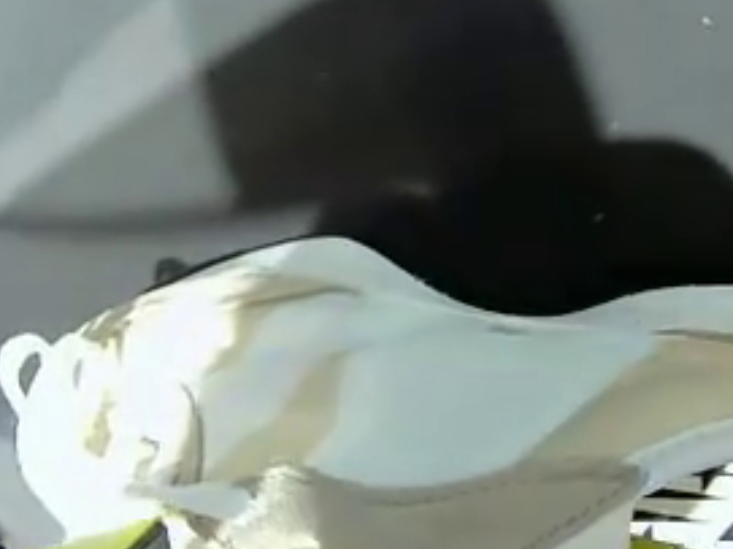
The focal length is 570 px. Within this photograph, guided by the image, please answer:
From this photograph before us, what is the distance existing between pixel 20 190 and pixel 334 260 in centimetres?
17.5

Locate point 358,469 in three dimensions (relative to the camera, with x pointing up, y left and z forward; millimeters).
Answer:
(-31, 1, 89)

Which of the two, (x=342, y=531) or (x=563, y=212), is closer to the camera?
(x=342, y=531)

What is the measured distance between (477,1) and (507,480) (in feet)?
0.443

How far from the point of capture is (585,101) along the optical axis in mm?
145

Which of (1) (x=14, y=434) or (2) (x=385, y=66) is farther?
(1) (x=14, y=434)

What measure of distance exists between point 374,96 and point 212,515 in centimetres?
12.6

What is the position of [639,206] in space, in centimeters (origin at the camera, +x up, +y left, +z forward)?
(2.0, -7.4, 14.3)

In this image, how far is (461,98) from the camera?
0.158 metres

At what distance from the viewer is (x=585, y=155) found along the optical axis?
14.7cm

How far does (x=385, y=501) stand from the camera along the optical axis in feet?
0.260

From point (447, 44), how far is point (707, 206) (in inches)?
3.42

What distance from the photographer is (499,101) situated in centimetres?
15.5

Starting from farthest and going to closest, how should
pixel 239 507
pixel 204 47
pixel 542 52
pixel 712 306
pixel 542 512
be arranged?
pixel 204 47 > pixel 542 52 > pixel 712 306 > pixel 239 507 > pixel 542 512

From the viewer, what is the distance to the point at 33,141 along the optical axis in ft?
0.754

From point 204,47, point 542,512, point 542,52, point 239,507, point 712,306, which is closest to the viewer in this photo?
point 542,512

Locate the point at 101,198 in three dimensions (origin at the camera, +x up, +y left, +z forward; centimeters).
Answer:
(3.2, 10.8, 21.5)

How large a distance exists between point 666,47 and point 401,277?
0.334 ft

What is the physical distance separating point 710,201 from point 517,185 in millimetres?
55

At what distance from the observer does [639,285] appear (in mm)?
145

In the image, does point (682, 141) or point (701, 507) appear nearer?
point (701, 507)

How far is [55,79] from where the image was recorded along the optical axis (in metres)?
0.220

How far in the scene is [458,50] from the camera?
157 mm
